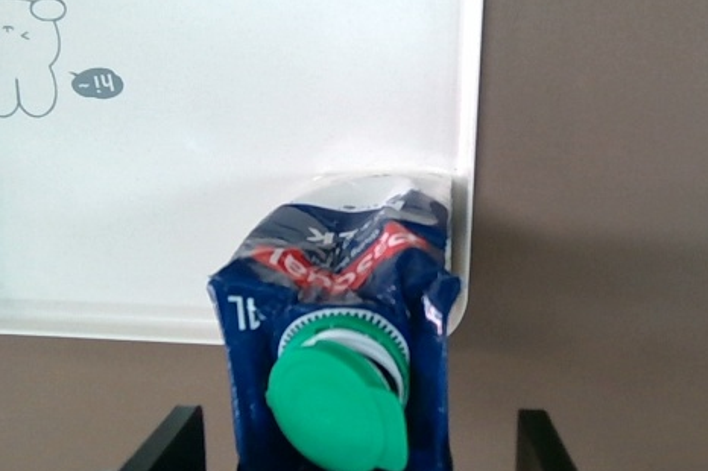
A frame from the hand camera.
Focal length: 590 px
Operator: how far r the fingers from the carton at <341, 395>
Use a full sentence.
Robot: From the end effector fingertips to the carton at <341, 395> it is 1.8 in.
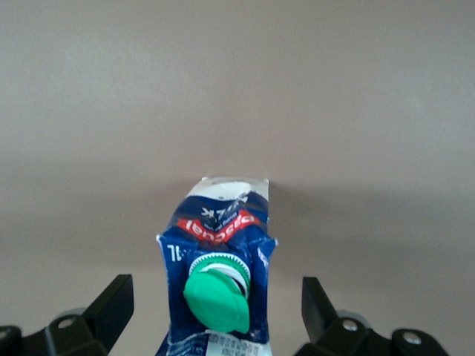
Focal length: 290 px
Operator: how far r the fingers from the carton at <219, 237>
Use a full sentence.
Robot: From the end effector fingertips to the carton at <219, 237> it is 1.1 in.
